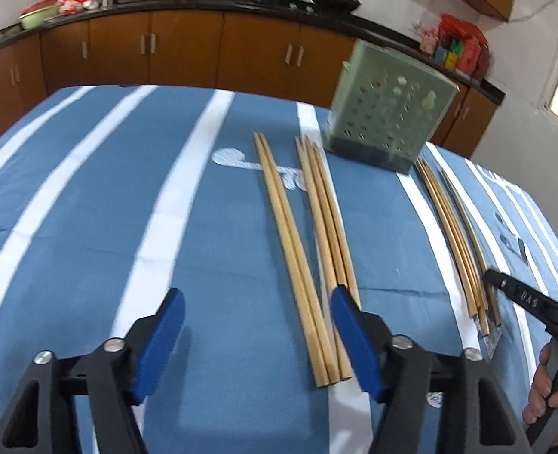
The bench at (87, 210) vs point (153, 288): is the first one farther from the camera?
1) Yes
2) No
1
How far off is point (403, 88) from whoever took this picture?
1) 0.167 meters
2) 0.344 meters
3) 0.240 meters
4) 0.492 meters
3
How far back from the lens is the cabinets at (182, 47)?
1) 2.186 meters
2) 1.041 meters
2
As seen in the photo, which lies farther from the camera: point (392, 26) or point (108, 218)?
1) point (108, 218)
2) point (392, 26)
2
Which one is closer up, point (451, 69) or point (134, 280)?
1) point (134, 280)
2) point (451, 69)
1
